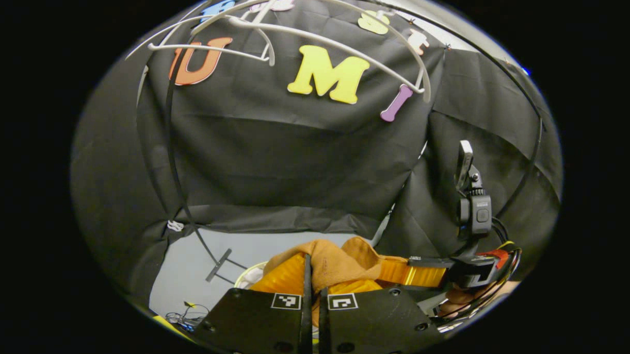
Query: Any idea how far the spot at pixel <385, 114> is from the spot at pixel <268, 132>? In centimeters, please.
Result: about 55.6 centimeters
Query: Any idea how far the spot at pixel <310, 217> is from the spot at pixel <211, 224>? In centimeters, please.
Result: about 73.5 centimeters
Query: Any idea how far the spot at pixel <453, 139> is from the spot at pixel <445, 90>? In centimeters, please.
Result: about 31.0 centimeters
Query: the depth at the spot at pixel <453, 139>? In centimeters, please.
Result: about 59.1 centimeters
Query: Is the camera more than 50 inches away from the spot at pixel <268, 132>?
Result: no
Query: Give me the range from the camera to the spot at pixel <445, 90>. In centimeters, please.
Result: about 53.4 centimeters
